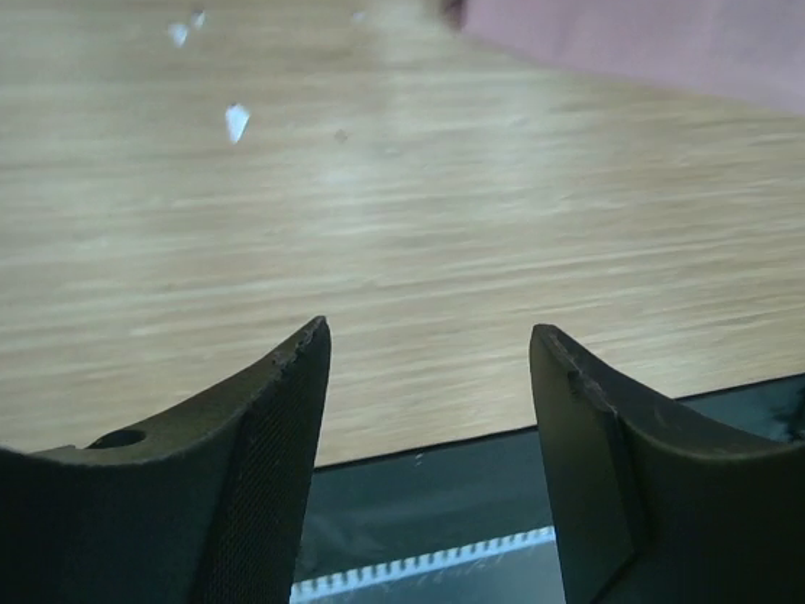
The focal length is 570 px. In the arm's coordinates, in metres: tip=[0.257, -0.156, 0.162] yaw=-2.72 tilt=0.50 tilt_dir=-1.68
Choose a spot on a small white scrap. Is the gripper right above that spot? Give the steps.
Small white scrap: pixel (238, 118)
Spot straight below the gripper: (355, 168)
Gap right in the image ~ -0.051 m
Gap up in the image ~ 0.027 m
Image right, in the arm's axes = (cos(yaw), sin(yaw)) = (cos(-2.72), sin(-2.72)) = (-0.912, -0.409)
Image up, in the arm's axes = (-sin(yaw), cos(yaw)) = (0.409, -0.912)
Move = gap right * image right + gap up * image up = -0.051 * (-0.912, -0.409) + 0.027 * (0.409, -0.912) = (0.058, -0.004) m
New position = tip + move = (0.257, -0.156) + (0.058, -0.004) = (0.315, -0.160) m
Length of the move = sqrt(0.058**2 + (-0.004)**2) = 0.058 m
Lined up (within 0.02 m)? 0.058 >= 0.02, so no
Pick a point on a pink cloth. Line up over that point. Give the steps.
Pink cloth: pixel (714, 2)
Spot straight below the gripper: (355, 168)
Gap right in the image ~ 0.186 m
Gap up in the image ~ 0.075 m
Image right, in the arm's axes = (cos(yaw), sin(yaw)) = (cos(-2.72), sin(-2.72)) = (-0.912, -0.409)
Image up, in the arm's axes = (-sin(yaw), cos(yaw)) = (0.409, -0.912)
Move = gap right * image right + gap up * image up = 0.186 * (-0.912, -0.409) + 0.075 * (0.409, -0.912) = (-0.139, -0.144) m
New position = tip + move = (0.257, -0.156) + (-0.139, -0.144) = (0.118, -0.300) m
Length of the move = sqrt((-0.139)**2 + (-0.144)**2) = 0.200 m
Lined up already (within 0.02 m)? 0.200 >= 0.02, so no
